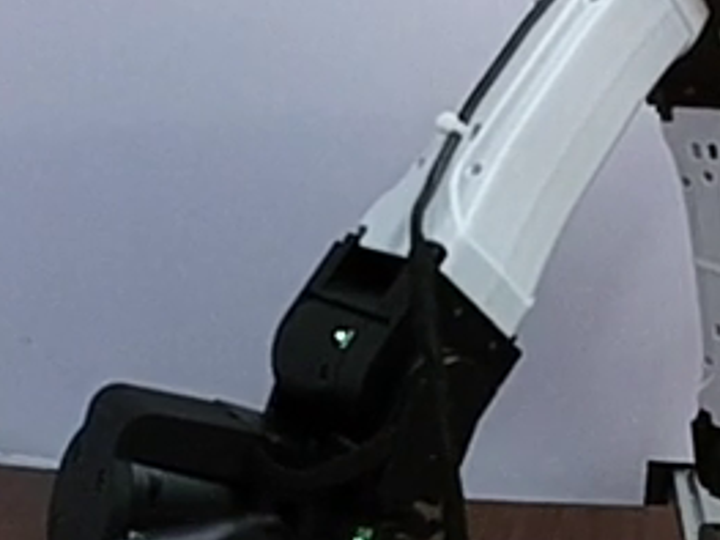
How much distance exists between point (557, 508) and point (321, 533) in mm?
468

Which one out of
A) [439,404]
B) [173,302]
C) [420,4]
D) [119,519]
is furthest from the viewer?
[173,302]

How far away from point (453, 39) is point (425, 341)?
48.7 centimetres

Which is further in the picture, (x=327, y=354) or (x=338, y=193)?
(x=338, y=193)

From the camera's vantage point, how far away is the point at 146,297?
2.796 feet

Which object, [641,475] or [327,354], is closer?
[327,354]

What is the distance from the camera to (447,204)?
1.104ft

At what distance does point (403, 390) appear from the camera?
30.8 centimetres

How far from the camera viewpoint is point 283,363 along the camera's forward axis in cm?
34.3

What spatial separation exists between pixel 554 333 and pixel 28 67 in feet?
1.804

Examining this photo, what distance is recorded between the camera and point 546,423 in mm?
782

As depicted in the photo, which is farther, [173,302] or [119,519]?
[173,302]

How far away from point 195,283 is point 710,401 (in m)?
0.489

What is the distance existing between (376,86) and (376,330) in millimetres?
482

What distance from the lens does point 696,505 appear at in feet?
2.330

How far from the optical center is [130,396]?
0.293 metres

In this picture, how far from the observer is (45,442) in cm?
91.3

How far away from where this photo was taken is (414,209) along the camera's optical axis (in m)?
0.347

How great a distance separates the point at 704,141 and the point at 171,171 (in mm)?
517

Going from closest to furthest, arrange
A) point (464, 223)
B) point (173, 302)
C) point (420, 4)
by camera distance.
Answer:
point (464, 223) → point (420, 4) → point (173, 302)

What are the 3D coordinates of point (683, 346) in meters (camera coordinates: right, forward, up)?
(0.274, 0.746, -0.063)

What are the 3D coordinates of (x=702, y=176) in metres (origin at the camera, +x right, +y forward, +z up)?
(0.174, 0.448, 0.050)

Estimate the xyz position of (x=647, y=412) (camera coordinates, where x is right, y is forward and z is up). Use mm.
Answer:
(249, 764, -121)
